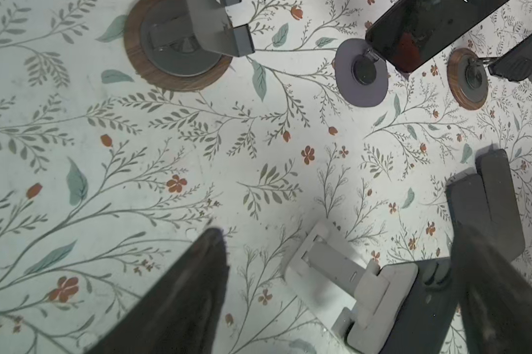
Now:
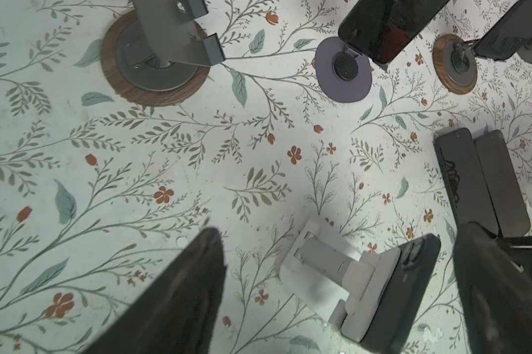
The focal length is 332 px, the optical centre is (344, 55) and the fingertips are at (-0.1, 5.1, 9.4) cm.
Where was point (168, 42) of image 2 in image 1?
[204, 28]
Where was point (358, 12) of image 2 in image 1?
[387, 18]
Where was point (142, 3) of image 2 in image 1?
out of view
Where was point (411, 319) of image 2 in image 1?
[439, 347]
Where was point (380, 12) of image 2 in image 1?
[400, 18]
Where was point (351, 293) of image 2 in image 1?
[360, 303]
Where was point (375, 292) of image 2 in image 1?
[391, 307]
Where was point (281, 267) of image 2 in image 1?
[286, 268]
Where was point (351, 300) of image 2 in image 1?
[361, 311]
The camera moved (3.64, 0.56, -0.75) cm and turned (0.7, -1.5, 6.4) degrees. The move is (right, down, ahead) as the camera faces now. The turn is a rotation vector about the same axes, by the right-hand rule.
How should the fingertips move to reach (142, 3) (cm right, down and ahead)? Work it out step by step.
Match in image 1: out of view, so can't triangulate
Estimated depth ≈ 21.3 cm
Right of the camera ≈ -12.8 cm
Down from the camera ≈ -3.2 cm
From the fingertips = (right, down, depth) - fingertips = (-12.8, -3.2, 21.3) - (-0.1, 5.1, 9.4) = (-12.7, -8.3, 11.9) cm
Between the fingers? no
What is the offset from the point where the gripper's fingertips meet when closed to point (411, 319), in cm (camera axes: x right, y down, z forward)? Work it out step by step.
Match in image 1: (439, 347)
Lens distortion: small
Without the rotation = (439, 347) rotated by (-0.7, 1.5, -6.4) degrees = (483, 344)
Shift in x = 483 - 411 = 72 px
Pixels from centre = 483 - 344 = 139 px
Depth = (focal length × move right - pixels from centre × move ahead) / shift = (332 × 3.64 - 139 × (-0.75)) / 72 = (1208.48 - (-104.25)) / 72 = 1312.73 / 72 = 18.2 cm
Right of the camera ≈ 3.8 cm
Down from the camera ≈ 13.6 cm
From the fingertips = (right, down, depth) - fingertips = (3.8, 13.6, 18.2) - (-0.1, 5.1, 9.4) = (3.9, 8.5, 8.8) cm
Between the fingers? no
